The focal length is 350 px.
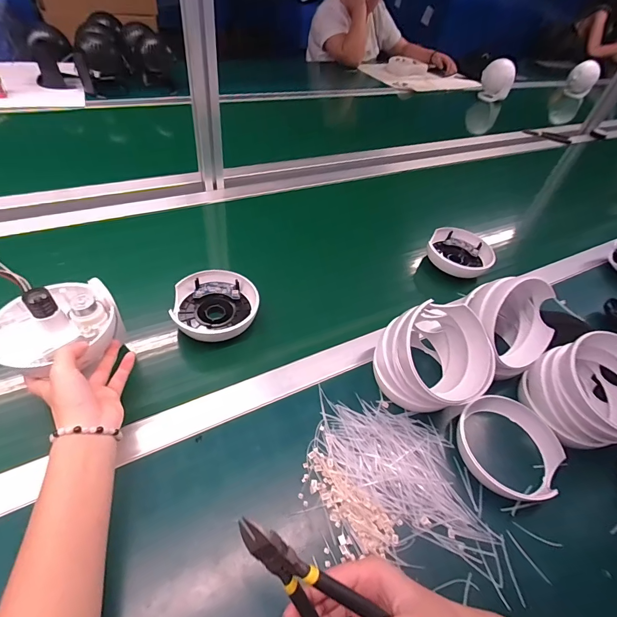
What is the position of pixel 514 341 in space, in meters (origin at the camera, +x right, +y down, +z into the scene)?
(0.313, 0.050, 0.539)

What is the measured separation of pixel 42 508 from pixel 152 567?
10.7 cm

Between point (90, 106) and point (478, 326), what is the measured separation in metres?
1.114

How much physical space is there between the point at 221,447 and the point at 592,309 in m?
0.684

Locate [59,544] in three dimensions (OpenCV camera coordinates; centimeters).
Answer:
(-18.2, 17.3, 26.0)

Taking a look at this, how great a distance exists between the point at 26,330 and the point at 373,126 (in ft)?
5.090

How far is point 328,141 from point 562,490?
1682 mm

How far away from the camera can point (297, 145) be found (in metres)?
1.751

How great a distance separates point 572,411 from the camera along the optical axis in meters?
0.405

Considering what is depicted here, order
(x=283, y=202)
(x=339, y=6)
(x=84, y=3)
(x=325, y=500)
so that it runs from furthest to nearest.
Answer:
(x=84, y=3), (x=339, y=6), (x=283, y=202), (x=325, y=500)

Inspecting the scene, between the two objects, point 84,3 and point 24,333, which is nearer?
point 24,333

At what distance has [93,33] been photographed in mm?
984

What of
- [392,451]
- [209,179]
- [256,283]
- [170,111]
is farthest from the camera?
[170,111]

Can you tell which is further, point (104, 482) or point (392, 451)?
point (392, 451)

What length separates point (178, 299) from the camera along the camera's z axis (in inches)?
19.57

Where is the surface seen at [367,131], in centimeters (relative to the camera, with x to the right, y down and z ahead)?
(26.6, -79.4, 159.4)

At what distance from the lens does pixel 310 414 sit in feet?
1.395

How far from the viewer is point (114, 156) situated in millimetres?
1202

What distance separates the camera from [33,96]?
95.6 cm

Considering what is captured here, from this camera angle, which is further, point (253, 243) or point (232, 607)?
point (253, 243)

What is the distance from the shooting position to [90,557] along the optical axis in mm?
271

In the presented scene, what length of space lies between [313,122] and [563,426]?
1.654 m

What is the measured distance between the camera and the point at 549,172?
148.7 cm
